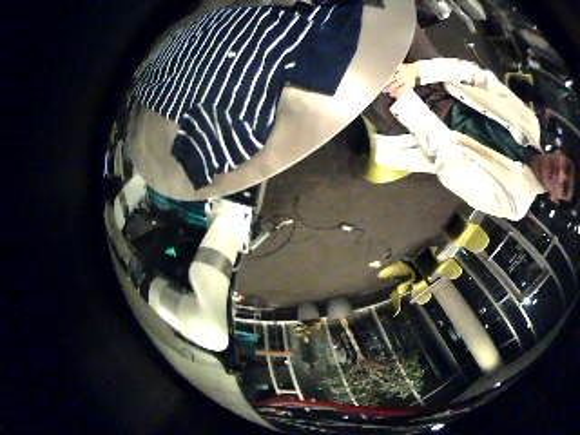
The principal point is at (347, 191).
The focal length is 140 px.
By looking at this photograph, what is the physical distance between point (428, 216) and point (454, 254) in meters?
1.883

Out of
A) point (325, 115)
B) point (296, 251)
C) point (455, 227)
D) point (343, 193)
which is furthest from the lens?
point (455, 227)

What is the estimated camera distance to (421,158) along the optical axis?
19.14 inches

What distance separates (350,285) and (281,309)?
165.7 centimetres

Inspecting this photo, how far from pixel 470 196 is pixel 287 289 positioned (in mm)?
2489

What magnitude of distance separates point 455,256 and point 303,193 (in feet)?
12.004

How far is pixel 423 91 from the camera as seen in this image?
1.340 feet

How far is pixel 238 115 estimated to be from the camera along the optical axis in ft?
0.521

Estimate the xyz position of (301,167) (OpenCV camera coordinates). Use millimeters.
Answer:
(-349, -181, 986)

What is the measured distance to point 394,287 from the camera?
9.288 ft

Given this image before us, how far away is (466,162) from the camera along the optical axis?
1.093 feet

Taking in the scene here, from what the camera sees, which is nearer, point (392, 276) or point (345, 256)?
point (345, 256)

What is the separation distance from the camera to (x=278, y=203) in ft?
3.497

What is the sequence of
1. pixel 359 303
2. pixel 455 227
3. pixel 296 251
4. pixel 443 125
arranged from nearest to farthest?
pixel 443 125 → pixel 296 251 → pixel 455 227 → pixel 359 303

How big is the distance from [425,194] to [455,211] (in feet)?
3.702

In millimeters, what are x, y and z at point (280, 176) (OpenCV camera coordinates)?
(-519, -114, 969)

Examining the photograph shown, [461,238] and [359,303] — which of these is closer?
[461,238]

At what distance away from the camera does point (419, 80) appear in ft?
1.194

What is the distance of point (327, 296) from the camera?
85.74 inches

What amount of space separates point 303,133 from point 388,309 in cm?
418.1

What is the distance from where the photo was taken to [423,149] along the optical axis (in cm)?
40.8

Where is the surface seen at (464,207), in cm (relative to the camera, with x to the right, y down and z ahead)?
(223.7, 30.5, 208.6)
